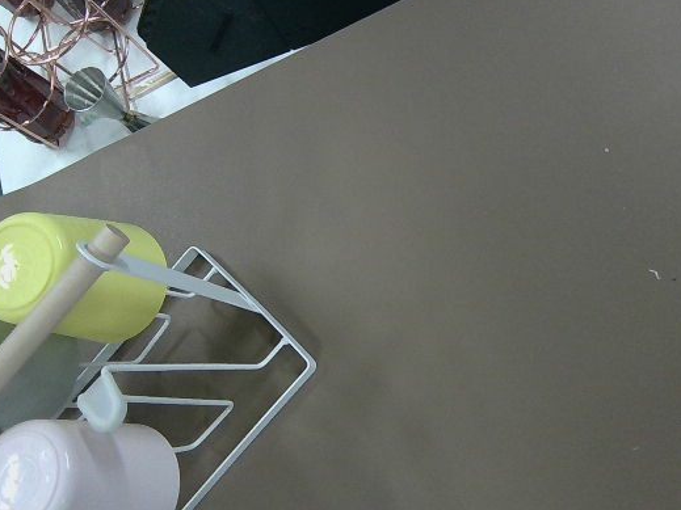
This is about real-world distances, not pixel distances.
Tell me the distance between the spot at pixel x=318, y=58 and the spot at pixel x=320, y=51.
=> Roughly 0.6 cm.
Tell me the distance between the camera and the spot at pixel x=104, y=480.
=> Roughly 29.7 cm.
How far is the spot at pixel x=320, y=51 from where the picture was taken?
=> Roughly 47.5 cm.
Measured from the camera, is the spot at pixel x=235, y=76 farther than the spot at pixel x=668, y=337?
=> Yes.
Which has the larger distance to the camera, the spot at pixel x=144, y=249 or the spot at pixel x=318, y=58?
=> The spot at pixel x=318, y=58.
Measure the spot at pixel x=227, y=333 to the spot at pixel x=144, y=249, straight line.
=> Roughly 10.4 cm.
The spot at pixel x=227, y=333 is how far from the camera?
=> Roughly 44.5 cm.
